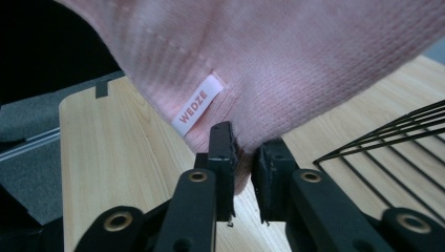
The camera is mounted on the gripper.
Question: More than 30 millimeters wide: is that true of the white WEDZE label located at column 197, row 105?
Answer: No

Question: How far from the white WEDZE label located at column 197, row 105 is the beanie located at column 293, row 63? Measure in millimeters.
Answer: About 69 millimeters

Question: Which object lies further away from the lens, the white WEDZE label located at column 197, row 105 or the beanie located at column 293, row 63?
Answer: The white WEDZE label

